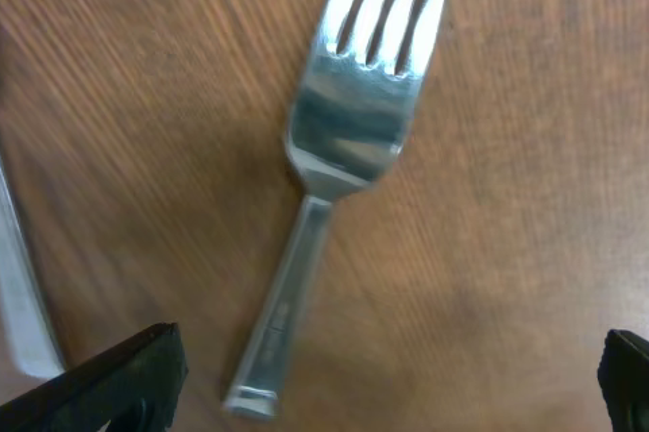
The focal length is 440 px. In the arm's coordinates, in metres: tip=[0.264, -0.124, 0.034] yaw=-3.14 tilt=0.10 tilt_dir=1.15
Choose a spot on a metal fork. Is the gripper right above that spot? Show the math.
Metal fork: at (352, 114)
Spot straight below the gripper: (395, 231)
Offset right in the image ≈ -0.011 m
Offset up in the image ≈ 0.038 m
Image right, in the arm's axes = (cos(yaw), sin(yaw)) = (cos(-3.14), sin(-3.14)) = (-1.000, -0.002)
Image up, in the arm's axes = (-sin(yaw), cos(yaw)) = (0.002, -1.000)
Move = offset right × image right + offset up × image up = -0.011 × (-1.000, -0.002) + 0.038 × (0.002, -1.000) = (0.011, -0.038) m
New position = tip + move = (0.264, -0.124) + (0.011, -0.038) = (0.275, -0.162) m
Length of the move = √(0.011² + (-0.038)²) = 0.040 m
Lined up (within 0.02 m)? 0.040 ≥ 0.02, so no
